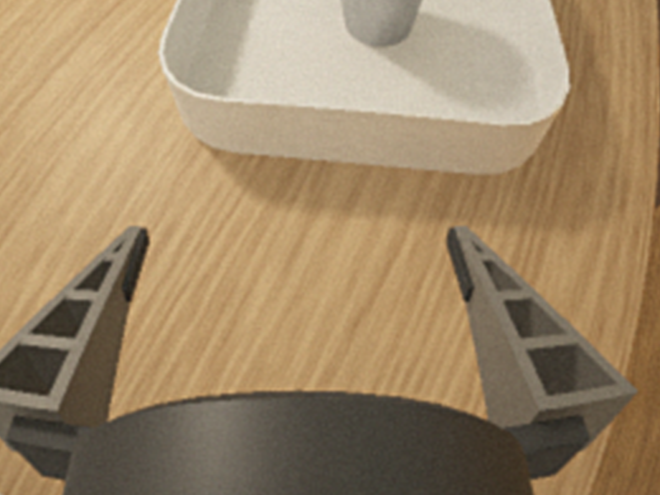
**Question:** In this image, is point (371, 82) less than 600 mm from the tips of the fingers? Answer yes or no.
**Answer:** yes

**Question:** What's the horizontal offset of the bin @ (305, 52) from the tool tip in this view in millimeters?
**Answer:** right 6

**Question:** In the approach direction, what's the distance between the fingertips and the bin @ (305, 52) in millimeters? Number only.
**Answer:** 318

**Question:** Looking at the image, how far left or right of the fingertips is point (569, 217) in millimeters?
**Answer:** right 205

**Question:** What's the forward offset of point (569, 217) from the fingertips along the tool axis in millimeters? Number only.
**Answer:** 167

